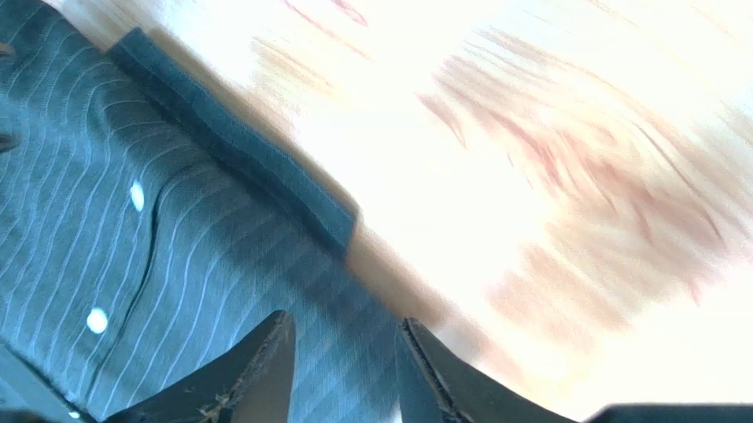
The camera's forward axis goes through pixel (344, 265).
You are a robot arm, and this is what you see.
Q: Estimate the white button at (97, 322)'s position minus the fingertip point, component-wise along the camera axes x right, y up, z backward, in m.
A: [-0.137, -0.015, -0.132]
